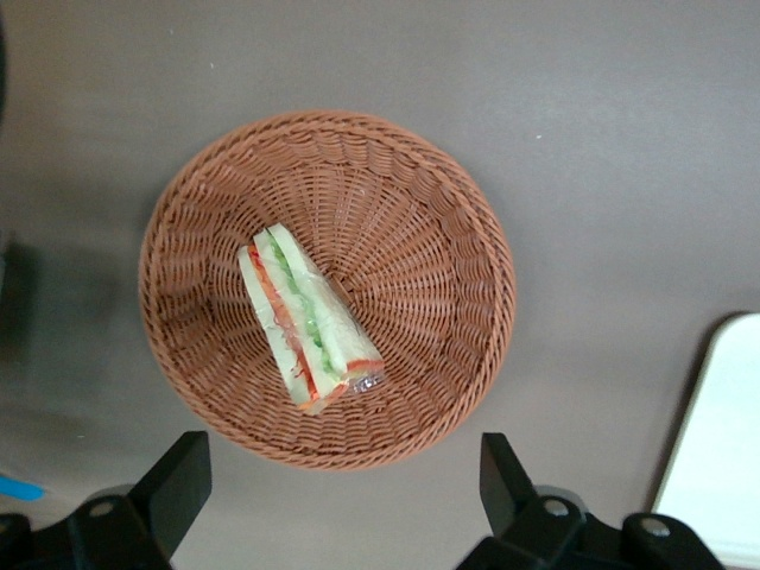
Q1. Relative to my gripper, is the round reddish-brown wicker basket @ [438, 239] on the left or the right?
A1. Right

Q2. The cream tray @ [726, 439] — left of the gripper or not? Reply YES or NO.
A2. NO

Q3. Sideways, where's the sandwich @ [306, 318] compared to the fingertips, in cm?
A3. 4.0 cm to the left

Q4. how far ahead along the gripper direction is the cream tray @ [726, 439]
(in cm)
A4. 25.5 cm

Q5. How much further along its pointing direction must the tool tip go to reach the level of the sandwich @ [306, 318], in cm?
A5. 16.2 cm

